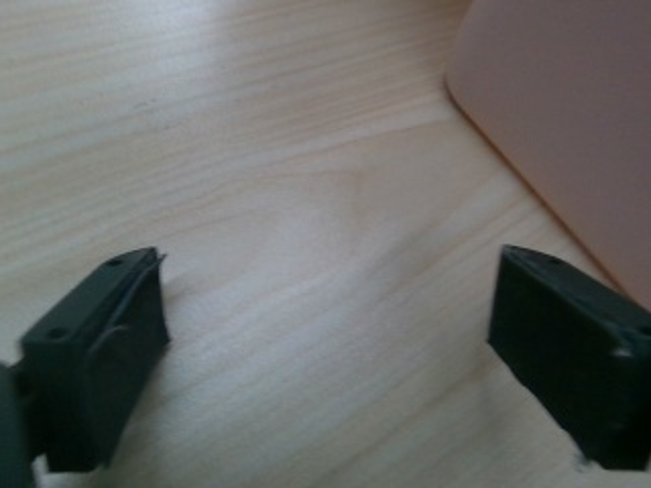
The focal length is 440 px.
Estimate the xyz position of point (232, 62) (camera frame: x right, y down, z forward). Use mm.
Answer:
(-30, -59, 142)

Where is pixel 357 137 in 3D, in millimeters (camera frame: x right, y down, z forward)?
(9, -33, 140)

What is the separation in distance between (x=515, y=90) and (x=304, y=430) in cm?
11.0

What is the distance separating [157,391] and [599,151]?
0.409 feet

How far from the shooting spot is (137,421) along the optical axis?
92 millimetres

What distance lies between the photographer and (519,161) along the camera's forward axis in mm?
142

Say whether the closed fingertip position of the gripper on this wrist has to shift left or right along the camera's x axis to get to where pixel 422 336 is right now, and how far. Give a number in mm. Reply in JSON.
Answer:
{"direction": "right", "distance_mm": 26}

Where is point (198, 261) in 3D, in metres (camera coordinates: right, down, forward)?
(-0.033, 0.004, 0.111)

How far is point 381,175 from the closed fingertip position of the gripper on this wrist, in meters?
0.040

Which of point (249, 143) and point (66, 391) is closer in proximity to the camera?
point (66, 391)

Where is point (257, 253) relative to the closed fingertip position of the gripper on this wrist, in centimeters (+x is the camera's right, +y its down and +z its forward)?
(-1.7, -0.5, 0.2)

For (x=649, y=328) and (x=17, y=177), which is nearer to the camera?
(x=649, y=328)

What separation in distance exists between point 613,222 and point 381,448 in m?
0.087

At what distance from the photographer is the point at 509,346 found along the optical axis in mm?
92

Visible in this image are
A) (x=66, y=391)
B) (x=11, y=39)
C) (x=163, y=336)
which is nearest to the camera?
(x=66, y=391)

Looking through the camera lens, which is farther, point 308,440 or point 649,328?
point 308,440

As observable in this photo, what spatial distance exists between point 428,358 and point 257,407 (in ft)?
0.147

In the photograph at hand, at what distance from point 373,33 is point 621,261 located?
10.9 cm

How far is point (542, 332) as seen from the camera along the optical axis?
0.082 meters

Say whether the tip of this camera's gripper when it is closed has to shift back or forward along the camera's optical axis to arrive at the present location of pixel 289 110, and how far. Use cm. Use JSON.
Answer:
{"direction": "forward", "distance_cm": 2.4}

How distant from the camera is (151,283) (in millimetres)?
81

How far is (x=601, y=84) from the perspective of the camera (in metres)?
0.112

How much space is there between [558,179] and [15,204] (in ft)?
0.490

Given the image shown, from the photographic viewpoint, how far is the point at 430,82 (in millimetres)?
158

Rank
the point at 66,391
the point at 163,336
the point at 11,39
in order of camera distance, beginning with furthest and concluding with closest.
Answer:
1. the point at 11,39
2. the point at 163,336
3. the point at 66,391

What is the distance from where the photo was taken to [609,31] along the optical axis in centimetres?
10.5

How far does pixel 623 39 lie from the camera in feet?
0.341
